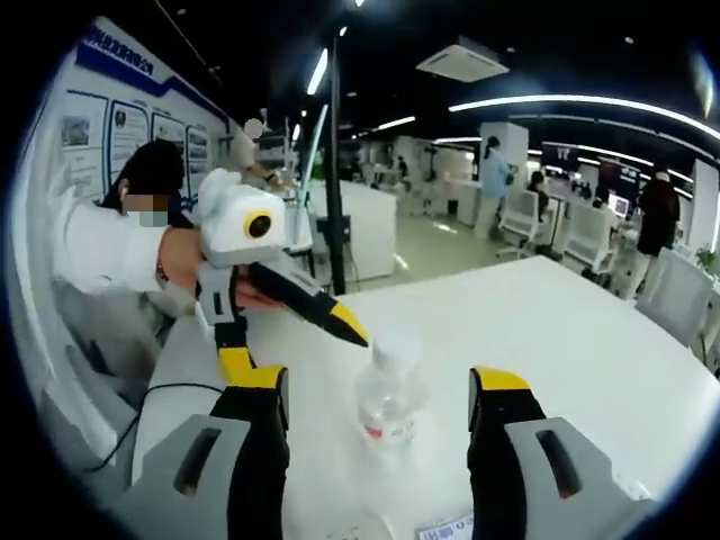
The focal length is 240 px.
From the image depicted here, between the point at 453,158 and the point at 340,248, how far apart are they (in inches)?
189.02

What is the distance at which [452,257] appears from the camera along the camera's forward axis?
8.829ft

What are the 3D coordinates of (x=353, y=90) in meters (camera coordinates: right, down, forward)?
(-0.367, -3.334, 3.738)

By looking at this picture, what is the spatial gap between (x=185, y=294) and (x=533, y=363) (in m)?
0.92

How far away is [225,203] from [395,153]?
5311 mm

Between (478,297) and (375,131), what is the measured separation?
522.0 centimetres

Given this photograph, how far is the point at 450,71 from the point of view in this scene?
232.5 cm

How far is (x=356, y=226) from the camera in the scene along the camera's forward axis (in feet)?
6.17

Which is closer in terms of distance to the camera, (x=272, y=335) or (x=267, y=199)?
(x=267, y=199)

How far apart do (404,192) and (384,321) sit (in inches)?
179.63

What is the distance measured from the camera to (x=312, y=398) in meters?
0.28

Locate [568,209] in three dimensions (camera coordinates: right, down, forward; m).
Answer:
(2.484, -0.665, 2.204)

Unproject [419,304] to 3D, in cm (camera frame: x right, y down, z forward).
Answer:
(10.0, 9.1, 50.3)

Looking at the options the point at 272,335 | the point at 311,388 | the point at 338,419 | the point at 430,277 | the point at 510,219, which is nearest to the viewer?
the point at 338,419

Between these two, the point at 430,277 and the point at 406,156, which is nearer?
the point at 430,277

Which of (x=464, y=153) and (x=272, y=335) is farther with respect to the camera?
(x=464, y=153)

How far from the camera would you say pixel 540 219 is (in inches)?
88.48

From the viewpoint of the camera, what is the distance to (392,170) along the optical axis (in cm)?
482.8

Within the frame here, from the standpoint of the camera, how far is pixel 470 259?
2.64 metres

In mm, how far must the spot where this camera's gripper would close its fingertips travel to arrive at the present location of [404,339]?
31

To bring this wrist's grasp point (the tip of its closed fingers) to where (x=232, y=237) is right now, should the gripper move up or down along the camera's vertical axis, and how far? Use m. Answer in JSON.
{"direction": "up", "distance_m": 0.075}

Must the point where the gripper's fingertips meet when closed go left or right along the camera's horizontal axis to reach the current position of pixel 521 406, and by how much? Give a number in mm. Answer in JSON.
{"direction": "right", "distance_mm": 40}

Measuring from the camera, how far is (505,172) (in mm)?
2741

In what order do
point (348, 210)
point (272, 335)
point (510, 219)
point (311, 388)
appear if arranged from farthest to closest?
point (510, 219)
point (348, 210)
point (272, 335)
point (311, 388)

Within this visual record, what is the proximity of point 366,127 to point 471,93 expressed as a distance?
2.42 m

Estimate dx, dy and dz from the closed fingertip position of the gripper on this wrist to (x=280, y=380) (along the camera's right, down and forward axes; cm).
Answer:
(-5.1, -0.5, -4.1)

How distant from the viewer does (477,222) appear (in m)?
3.30
